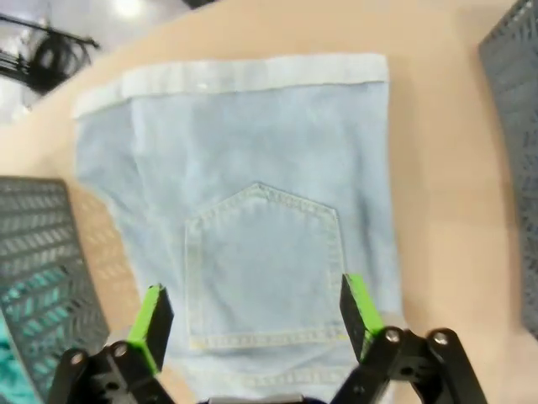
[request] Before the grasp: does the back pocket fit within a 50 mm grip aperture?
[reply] no
